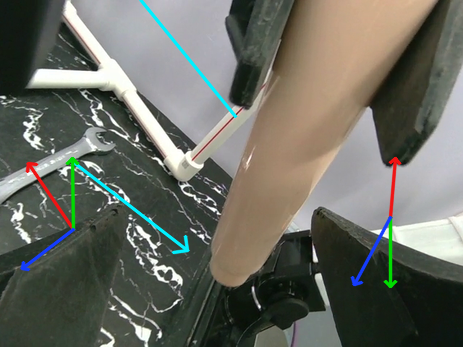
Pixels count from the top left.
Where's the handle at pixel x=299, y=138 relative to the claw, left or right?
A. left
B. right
B.
